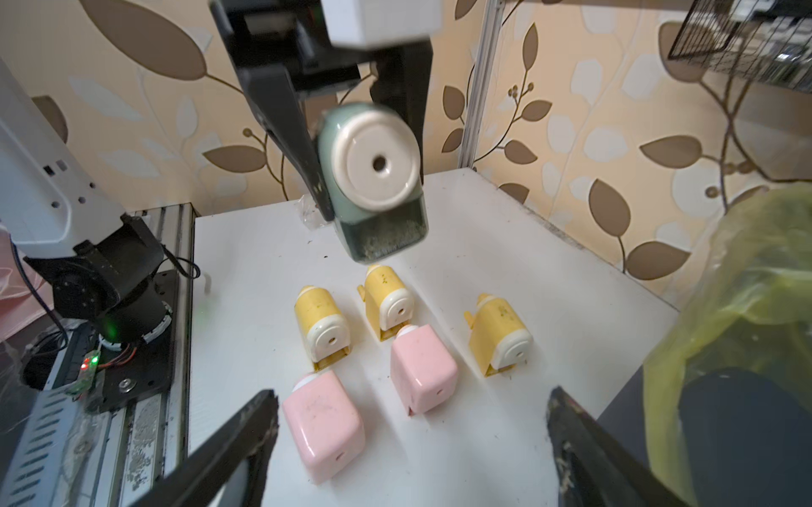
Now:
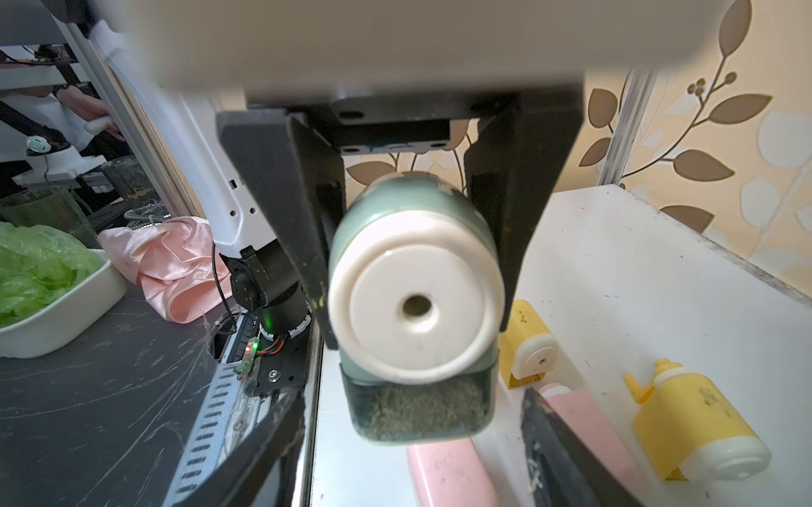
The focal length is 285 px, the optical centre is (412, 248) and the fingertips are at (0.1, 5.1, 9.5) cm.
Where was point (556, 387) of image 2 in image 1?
[409, 327]
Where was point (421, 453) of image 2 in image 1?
[295, 404]
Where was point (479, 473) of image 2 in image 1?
[344, 402]
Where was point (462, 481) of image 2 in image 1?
[329, 413]
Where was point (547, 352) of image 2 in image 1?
[403, 302]
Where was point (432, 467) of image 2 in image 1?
[304, 410]
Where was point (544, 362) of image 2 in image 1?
[402, 311]
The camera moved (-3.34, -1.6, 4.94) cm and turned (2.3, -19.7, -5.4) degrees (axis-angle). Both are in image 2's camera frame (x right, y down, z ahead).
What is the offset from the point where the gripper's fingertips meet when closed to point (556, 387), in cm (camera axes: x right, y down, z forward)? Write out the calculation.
Match in image 1: (409, 327)
Lens distortion: small
Corrected for the turn = (409, 327) rotated by (-2.3, 19.7, 5.4) degrees = (502, 348)
Disparity in x = 502 - 556 = -54 px
Pixels from centre = 502 - 412 = 90 px
Depth = (focal length * move right - pixels from centre * move ahead) / disparity = (285 * (-3.34) - 90 * 4.94) / (-54) = (-951.9 - 444.6) / (-54) = -1396.5 / (-54) = 25.9 cm
Right of the camera ~ 13.1 cm
Down from the camera ~ 11.8 cm
Offset = (right, down, depth) - fingertips = (13.1, 11.8, 25.9) - (0.1, 5.1, 9.5) = (13.0, 6.7, 16.4) cm
Is that point where the fingertips would close? no
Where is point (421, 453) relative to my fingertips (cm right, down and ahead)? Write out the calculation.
Match in image 1: (295, 404)
Lens distortion: small
Corrected for the turn = (295, 404) rotated by (-2.3, 19.7, 5.4) degrees = (384, 399)
Disparity in y = 399 - 453 = -54 px
Pixels from centre = 399 - 248 = 151 px
Depth = (focal length * move down - pixels from centre * move ahead) / disparity = (285 * (-1.6) - 151 * 4.94) / (-54) = (-456 - 745.94) / (-54) = -1201.94 / (-54) = 22.3 cm
Right of the camera ~ 0.6 cm
Down from the camera ~ 15.1 cm
Offset = (right, down, depth) - fingertips = (0.6, 15.1, 22.3) - (0.1, 5.1, 9.5) = (0.5, 10.0, 12.8) cm
Is that point where the fingertips would close? no
